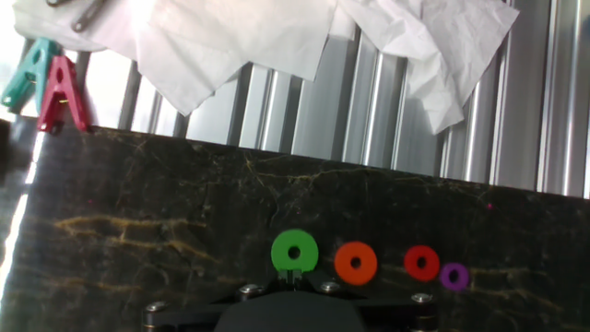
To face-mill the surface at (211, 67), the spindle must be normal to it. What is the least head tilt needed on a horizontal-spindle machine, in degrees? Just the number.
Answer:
86
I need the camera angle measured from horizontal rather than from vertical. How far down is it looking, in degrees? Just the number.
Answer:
82
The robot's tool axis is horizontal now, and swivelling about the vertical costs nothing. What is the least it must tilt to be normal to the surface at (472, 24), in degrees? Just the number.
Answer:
88
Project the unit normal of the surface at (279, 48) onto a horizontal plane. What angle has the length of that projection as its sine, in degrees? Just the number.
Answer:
4
